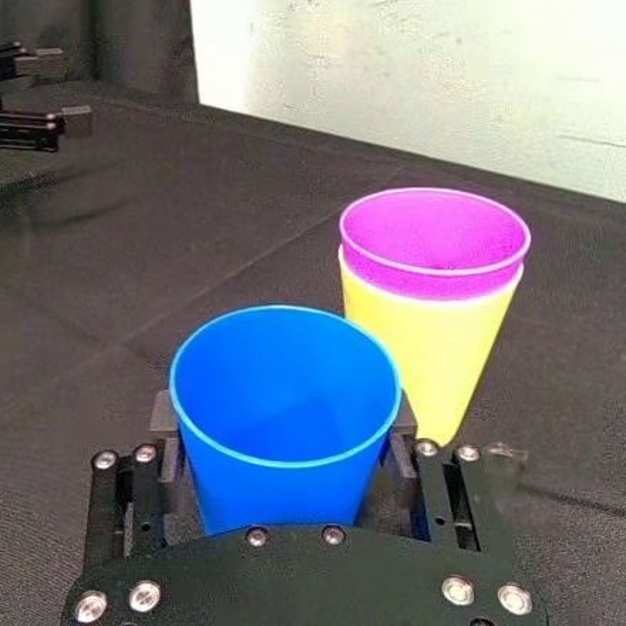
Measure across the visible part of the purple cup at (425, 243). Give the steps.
Real size ≈ 6.1 cm
Edge pixels: (342, 243), (528, 243)
Size in pixels = 528 − 342 = 186 px
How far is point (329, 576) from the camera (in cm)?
11.4
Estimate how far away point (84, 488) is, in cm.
22.4
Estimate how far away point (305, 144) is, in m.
0.539
